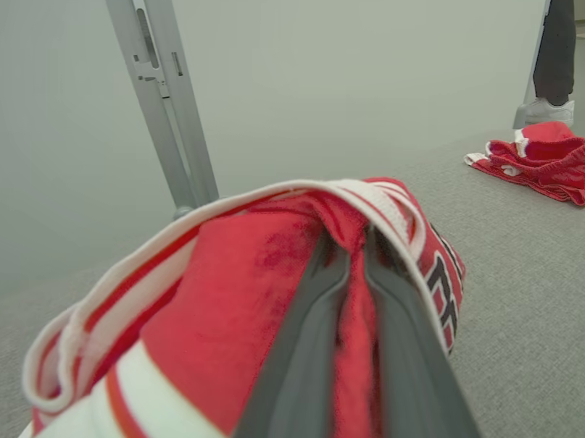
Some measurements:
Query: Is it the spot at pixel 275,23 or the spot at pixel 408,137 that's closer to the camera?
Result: The spot at pixel 275,23.
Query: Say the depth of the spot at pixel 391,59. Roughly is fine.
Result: ~706 mm.
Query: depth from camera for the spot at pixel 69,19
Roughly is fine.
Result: ~493 mm.
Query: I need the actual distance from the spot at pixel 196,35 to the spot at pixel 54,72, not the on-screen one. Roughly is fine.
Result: ~196 mm.
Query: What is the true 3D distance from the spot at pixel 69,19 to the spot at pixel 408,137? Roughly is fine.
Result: ~668 mm.
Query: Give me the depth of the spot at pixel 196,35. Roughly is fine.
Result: ~551 mm.
